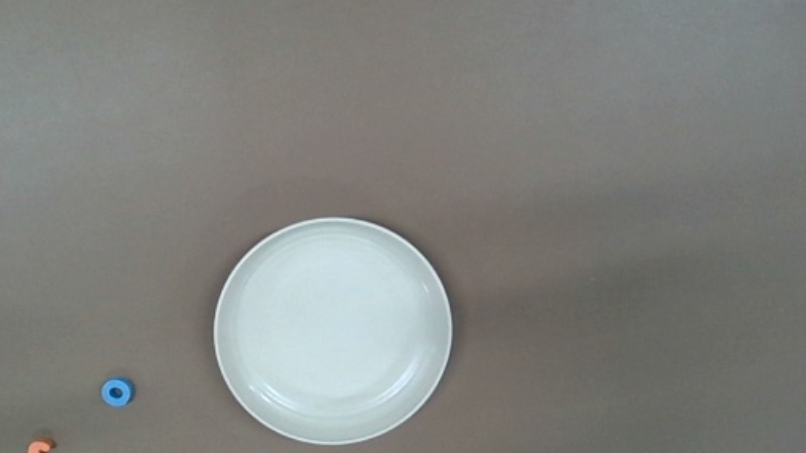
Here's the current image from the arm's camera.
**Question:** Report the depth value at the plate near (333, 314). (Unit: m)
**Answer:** 0.529

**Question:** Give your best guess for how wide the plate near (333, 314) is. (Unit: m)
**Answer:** 0.199

